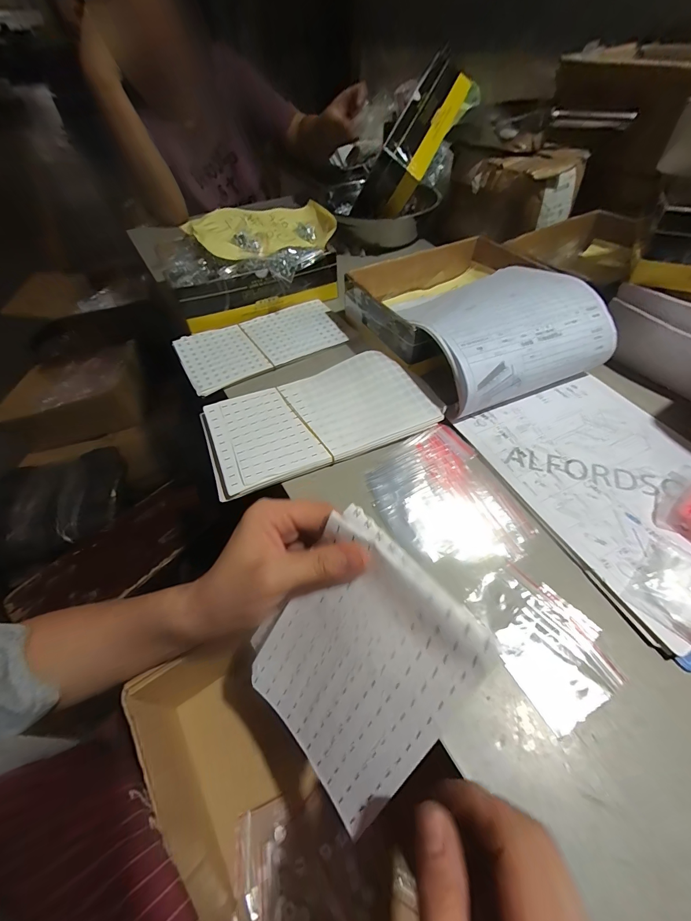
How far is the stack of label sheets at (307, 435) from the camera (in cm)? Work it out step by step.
Endpoints: (216, 490), (442, 410)
True span ≈ 26.9 cm
Span in the image = √((442 - 216)² + (490 - 410)²) = 240 px
Focal length ≈ 350 px
Distance from the camera = focal length × true span / span in the image = 350 × 26.9 / 240 = 39.2 cm
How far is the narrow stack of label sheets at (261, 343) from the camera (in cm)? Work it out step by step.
Endpoints: (182, 368), (329, 310)
True span ≈ 22.7 cm
Span in the image = √((329 - 182)² + (368 - 310)²) = 158 px
Distance from the camera = focal length × true span / span in the image = 350 × 22.7 / 158 = 50.3 cm
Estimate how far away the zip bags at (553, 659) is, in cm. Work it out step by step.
Endpoints: (492, 565), (597, 708)
True span ≈ 13.6 cm
Span in the image = √((597 - 492)² + (708 - 565)²) = 177 px
Distance from the camera = focal length × true span / span in the image = 350 × 13.6 / 177 = 26.9 cm
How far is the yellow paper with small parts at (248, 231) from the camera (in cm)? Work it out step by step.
Endpoints: (184, 233), (336, 219)
True span ≈ 24.1 cm
Span in the image = √((336 - 184)² + (233 - 219)²) = 153 px
Distance from the camera = focal length × true span / span in the image = 350 × 24.1 / 153 = 55.1 cm
